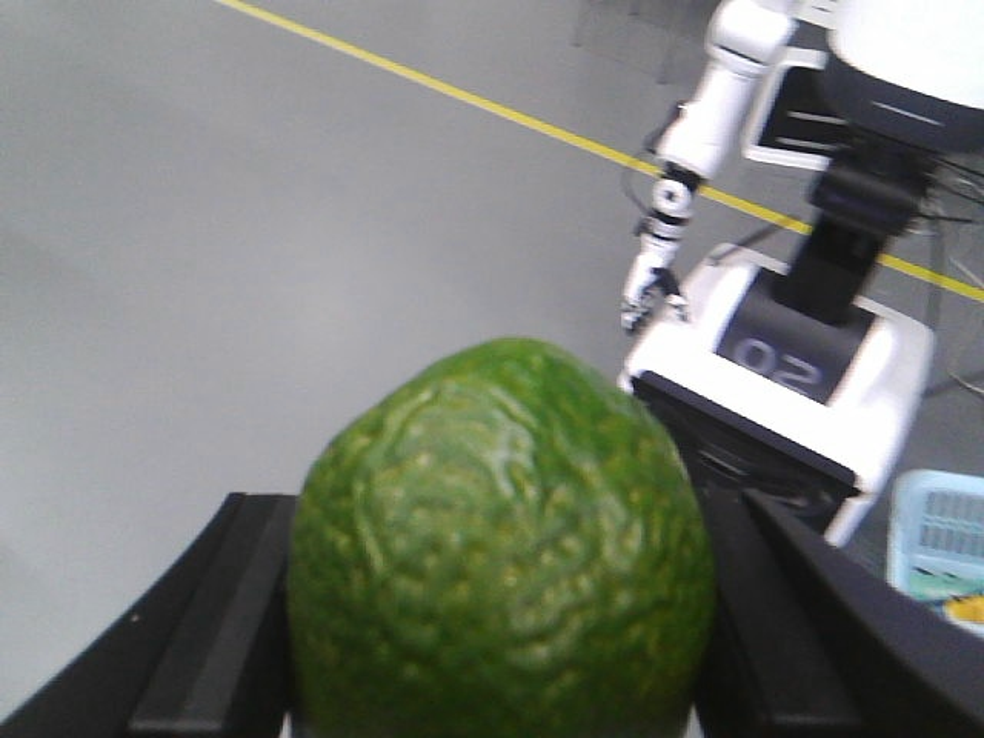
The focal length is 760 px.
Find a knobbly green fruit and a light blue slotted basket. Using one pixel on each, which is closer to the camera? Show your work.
Knobbly green fruit: pixel (500, 575), depth ~ 8.3 cm
Light blue slotted basket: pixel (938, 506), depth ~ 120.3 cm
Comparison: 8.3 < 120.3
Closer: knobbly green fruit
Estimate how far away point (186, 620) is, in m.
0.089
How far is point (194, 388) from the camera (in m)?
1.634
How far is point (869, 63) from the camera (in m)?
0.942
